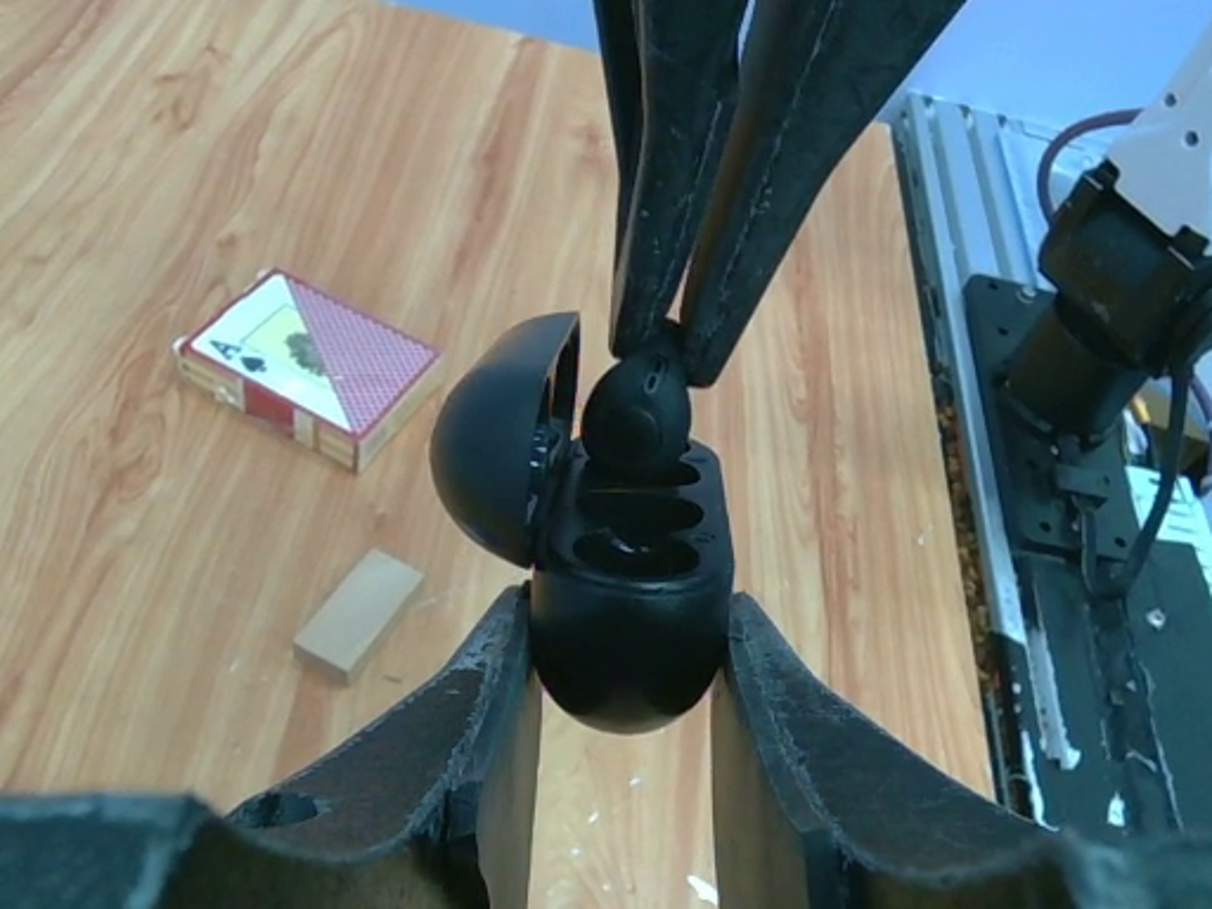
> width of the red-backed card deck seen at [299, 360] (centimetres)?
9.3 centimeters
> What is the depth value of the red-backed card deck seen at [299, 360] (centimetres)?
43.8 centimeters
